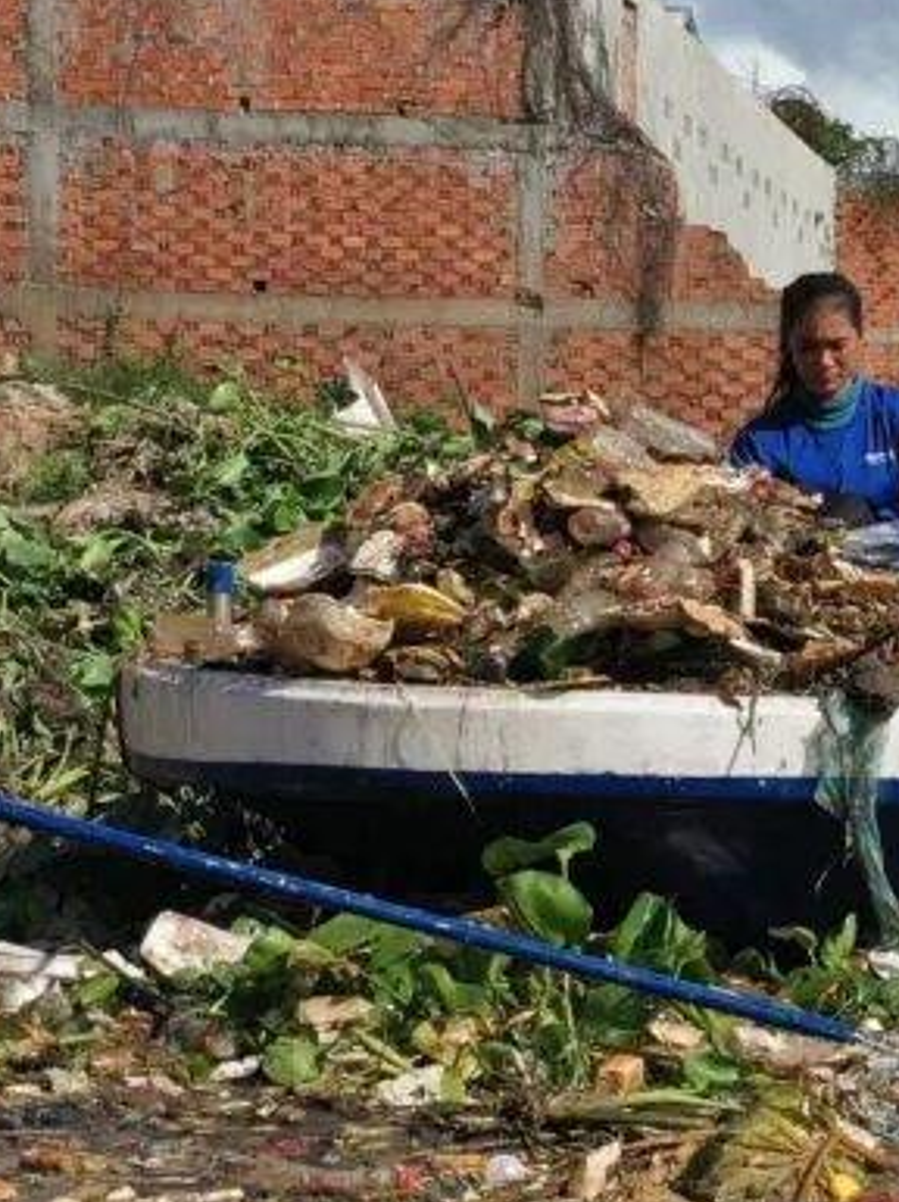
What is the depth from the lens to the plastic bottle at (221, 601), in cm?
728.7
